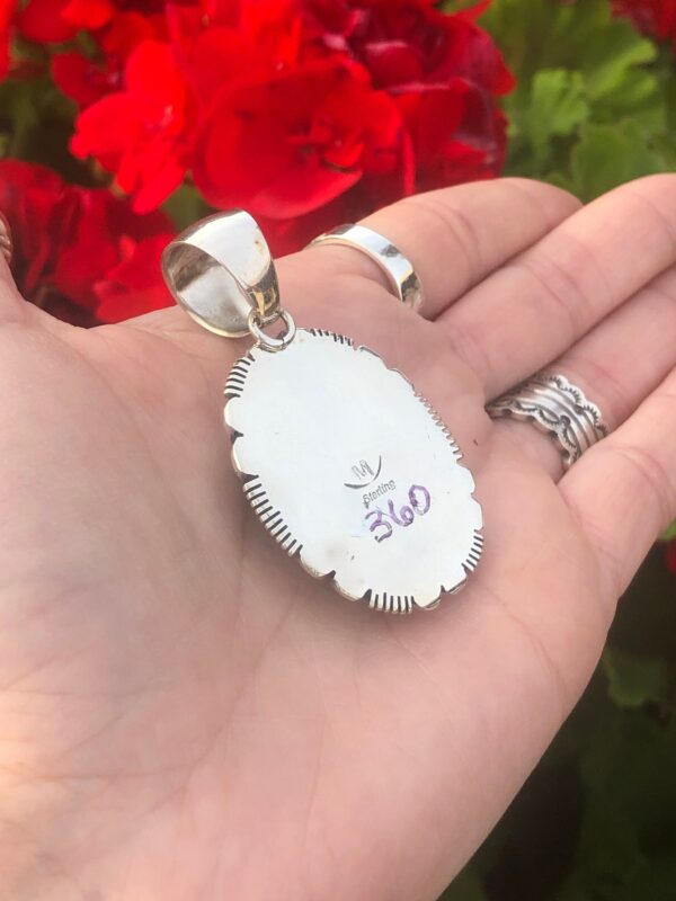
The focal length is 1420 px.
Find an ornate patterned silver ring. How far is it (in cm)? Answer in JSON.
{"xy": [554, 412], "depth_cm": 21.3}
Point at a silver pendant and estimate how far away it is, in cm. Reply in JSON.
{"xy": [338, 449], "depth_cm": 17.9}
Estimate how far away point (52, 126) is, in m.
0.233
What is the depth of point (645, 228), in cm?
22.6
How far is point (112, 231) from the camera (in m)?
0.206
